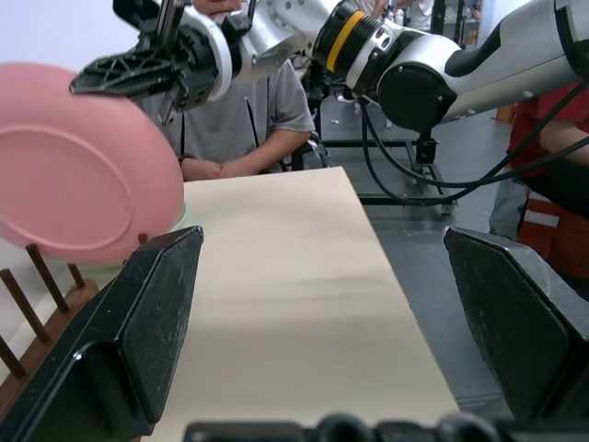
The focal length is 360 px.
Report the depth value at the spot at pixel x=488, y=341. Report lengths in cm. 8.3 centimeters
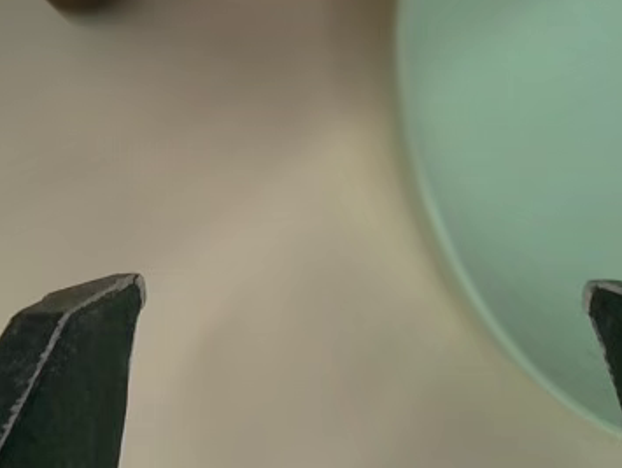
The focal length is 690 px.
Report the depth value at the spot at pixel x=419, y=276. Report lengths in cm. 17.6 centimeters
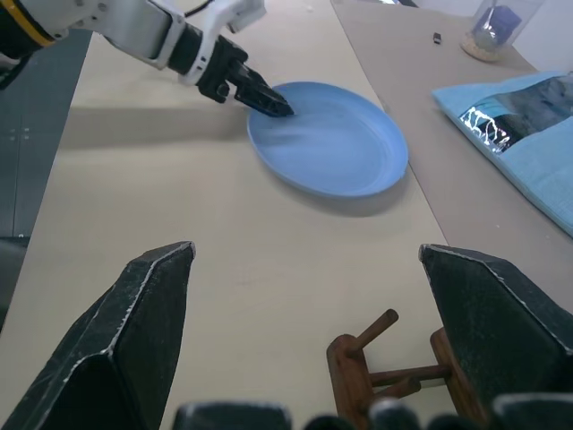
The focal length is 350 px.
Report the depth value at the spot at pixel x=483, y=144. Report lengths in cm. 45.0 centimeters
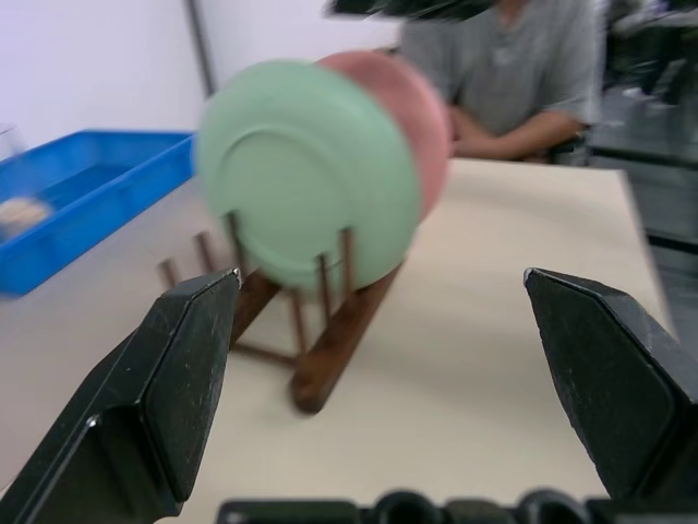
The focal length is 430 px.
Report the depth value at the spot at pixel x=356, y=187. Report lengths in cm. 28.5 centimeters
